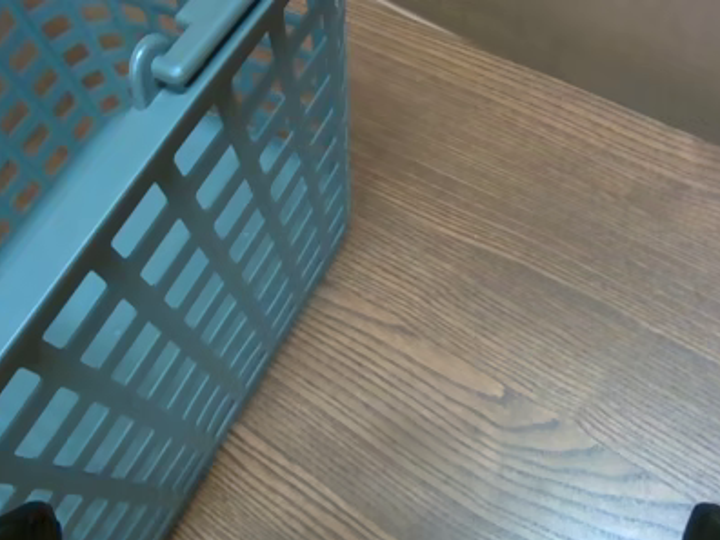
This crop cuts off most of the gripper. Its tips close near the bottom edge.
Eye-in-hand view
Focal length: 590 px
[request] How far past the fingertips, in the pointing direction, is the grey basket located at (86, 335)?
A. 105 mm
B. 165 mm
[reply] A. 105 mm
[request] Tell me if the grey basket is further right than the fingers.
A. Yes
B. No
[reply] B. No
